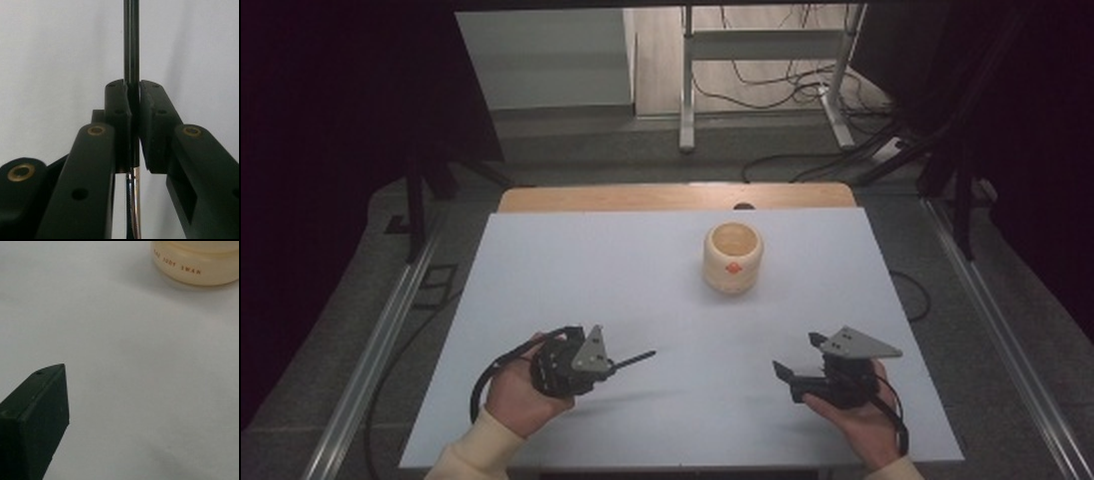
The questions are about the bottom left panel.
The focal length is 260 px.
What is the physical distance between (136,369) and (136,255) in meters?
0.154

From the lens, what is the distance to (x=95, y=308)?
0.235 metres

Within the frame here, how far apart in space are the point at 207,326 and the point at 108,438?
0.395 ft

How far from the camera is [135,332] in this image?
0.213 metres

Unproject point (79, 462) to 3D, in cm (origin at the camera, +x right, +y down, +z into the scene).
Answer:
(-2.3, 5.9, 15.1)

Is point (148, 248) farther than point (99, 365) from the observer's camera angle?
Yes

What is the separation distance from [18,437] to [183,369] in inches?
5.51

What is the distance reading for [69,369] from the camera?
0.195 meters

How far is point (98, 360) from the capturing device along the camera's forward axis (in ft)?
0.648

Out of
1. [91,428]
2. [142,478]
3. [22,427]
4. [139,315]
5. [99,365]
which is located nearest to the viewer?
[22,427]

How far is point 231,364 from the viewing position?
7.31 inches

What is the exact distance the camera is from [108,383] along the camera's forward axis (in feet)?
0.603

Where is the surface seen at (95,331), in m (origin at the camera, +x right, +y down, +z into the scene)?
(-0.019, -0.023, 0.217)

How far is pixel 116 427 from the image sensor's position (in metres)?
0.163

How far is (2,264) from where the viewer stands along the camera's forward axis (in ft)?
0.956

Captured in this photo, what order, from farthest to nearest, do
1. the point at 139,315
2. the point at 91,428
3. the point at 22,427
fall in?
the point at 139,315
the point at 91,428
the point at 22,427

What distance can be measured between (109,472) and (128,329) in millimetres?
113

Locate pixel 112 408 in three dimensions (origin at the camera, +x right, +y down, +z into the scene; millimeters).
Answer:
(-4, 32, 171)

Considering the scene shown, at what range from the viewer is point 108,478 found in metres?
0.144

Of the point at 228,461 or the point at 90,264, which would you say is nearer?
the point at 228,461

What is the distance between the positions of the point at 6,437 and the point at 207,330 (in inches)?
7.03

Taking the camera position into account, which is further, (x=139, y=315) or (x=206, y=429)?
(x=139, y=315)

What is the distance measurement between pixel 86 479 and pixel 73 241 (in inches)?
10.54
